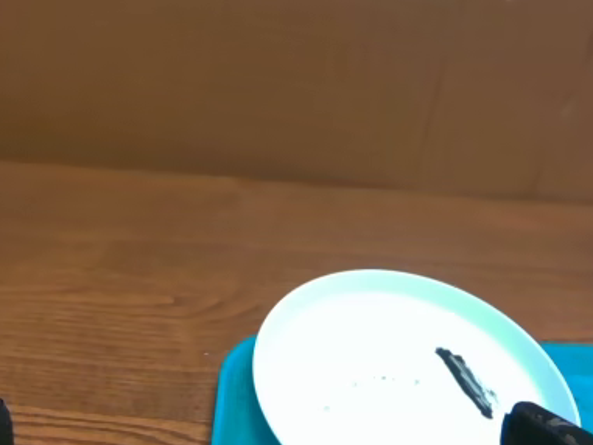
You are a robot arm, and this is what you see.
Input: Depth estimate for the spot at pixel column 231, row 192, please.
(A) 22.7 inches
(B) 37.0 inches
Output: A
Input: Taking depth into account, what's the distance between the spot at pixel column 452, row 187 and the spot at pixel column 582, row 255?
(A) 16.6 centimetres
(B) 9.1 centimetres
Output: A
